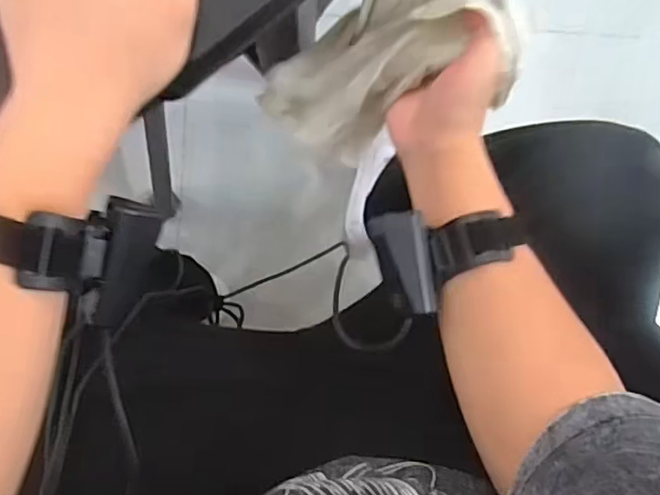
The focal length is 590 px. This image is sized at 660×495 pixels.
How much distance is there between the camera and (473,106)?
39.7cm

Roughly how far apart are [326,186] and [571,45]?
2.297ft

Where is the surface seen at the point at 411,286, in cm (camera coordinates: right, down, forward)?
(5.3, 2.6, 39.0)

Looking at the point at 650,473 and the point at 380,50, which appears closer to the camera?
the point at 650,473

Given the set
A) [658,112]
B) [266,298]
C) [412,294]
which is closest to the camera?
[412,294]

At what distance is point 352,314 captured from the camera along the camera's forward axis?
49.2cm

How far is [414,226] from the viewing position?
0.398 metres

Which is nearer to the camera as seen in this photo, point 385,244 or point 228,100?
point 385,244

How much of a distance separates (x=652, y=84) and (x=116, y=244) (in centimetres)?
121.9

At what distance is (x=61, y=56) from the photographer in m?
0.274

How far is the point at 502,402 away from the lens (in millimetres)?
372

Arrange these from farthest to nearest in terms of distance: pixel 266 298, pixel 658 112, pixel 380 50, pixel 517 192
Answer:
pixel 658 112 → pixel 266 298 → pixel 517 192 → pixel 380 50

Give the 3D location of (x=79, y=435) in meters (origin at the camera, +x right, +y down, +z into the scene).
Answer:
(-0.185, 0.139, 0.435)

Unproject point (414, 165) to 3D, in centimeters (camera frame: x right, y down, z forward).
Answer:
(6.0, -5.9, 42.3)

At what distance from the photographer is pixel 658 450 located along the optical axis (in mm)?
315

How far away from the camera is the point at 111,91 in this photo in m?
0.280

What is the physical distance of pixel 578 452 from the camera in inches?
12.96

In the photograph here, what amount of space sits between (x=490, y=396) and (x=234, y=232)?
655mm

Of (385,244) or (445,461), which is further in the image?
(445,461)

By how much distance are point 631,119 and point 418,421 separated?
41.08 inches

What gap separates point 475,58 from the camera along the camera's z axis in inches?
15.27

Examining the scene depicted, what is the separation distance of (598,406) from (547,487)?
64mm

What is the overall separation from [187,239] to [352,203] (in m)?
0.284
